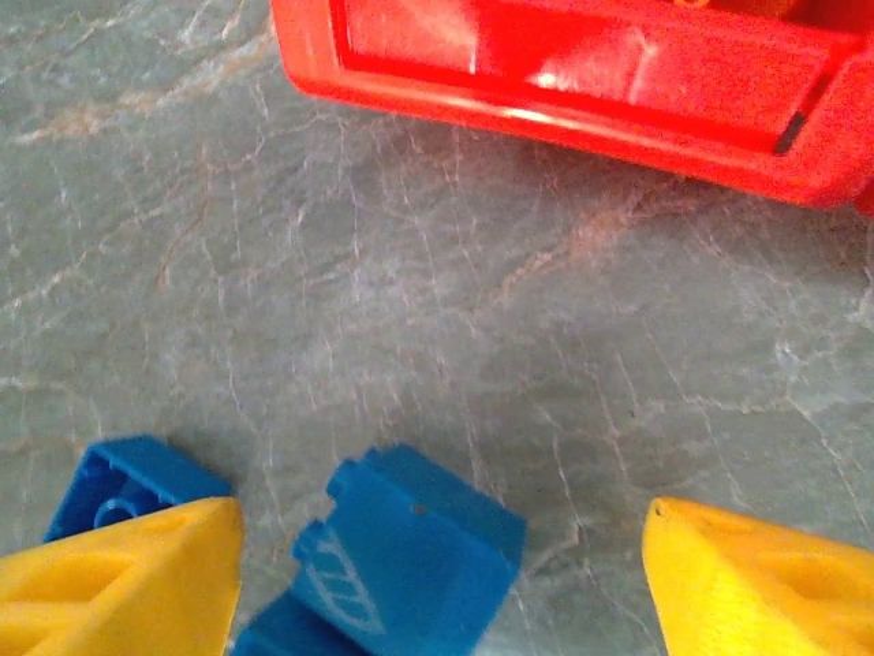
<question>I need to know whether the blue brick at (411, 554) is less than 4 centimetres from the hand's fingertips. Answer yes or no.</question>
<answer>yes</answer>
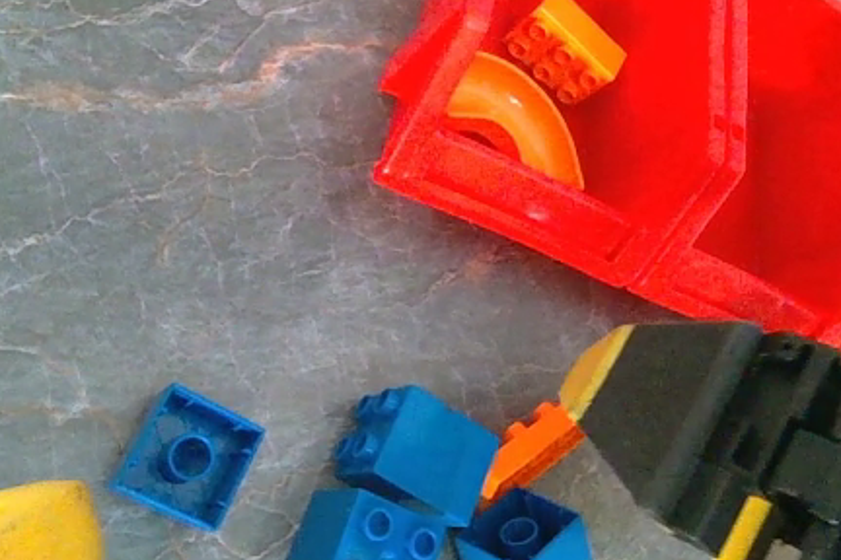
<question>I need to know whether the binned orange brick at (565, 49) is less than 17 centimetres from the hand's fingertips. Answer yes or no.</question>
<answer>no</answer>
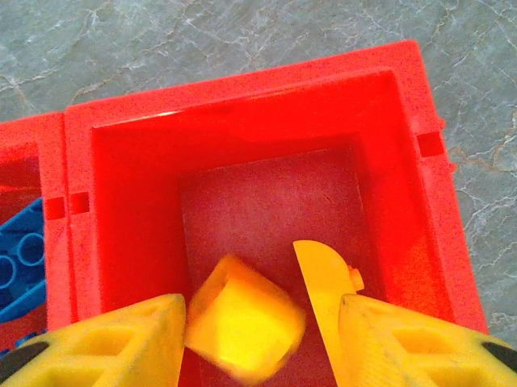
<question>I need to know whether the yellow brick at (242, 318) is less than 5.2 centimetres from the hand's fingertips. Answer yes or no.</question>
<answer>yes</answer>
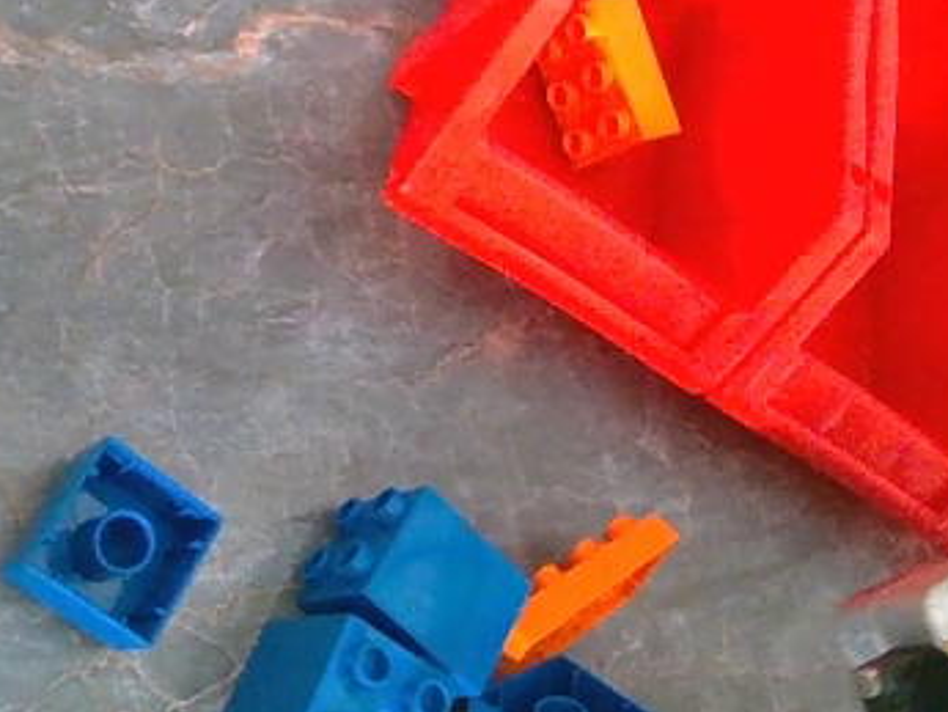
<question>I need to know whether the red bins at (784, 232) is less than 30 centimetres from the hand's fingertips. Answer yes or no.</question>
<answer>yes</answer>
